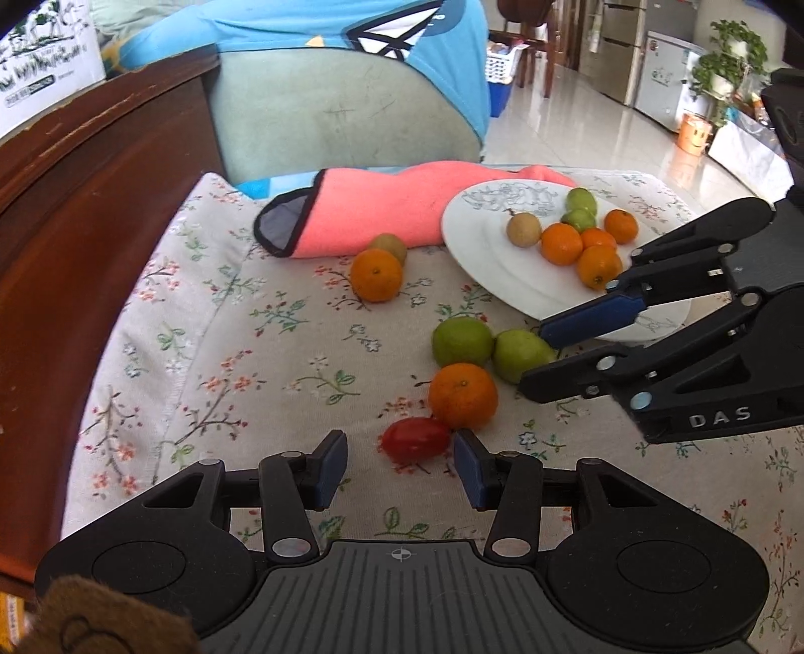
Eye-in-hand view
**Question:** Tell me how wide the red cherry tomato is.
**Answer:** 20 mm

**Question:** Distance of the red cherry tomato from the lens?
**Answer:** 162 mm

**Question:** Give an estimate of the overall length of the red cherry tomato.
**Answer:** 31 mm

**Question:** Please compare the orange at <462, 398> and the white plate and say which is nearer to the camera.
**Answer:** The orange

